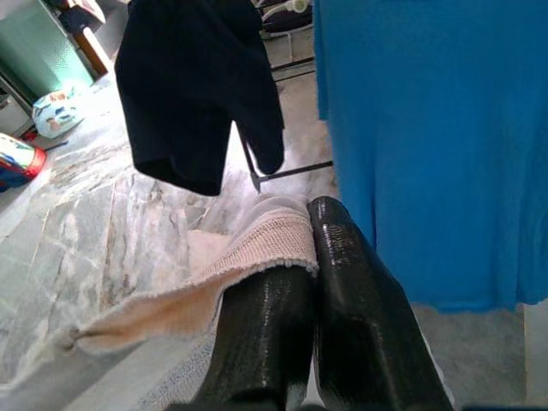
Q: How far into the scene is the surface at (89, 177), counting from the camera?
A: Approximately 62.2 inches.
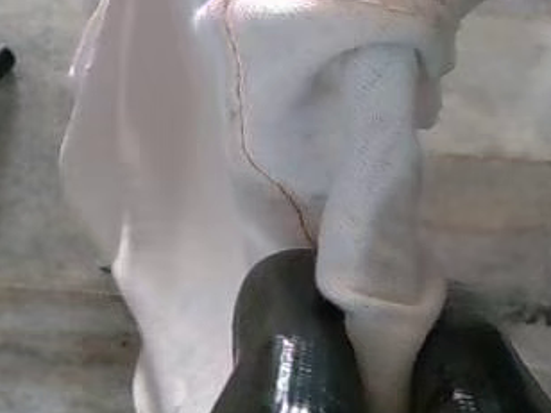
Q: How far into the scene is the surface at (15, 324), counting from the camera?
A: Approximately 26.3 inches.
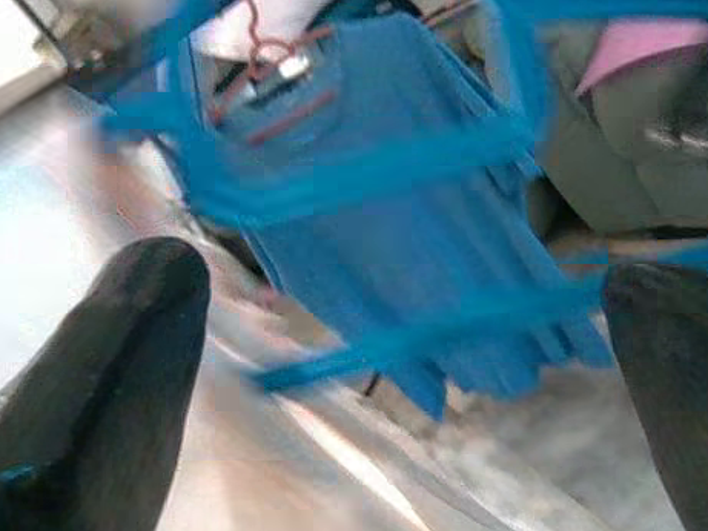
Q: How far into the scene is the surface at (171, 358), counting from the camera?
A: Approximately 3.2 inches.
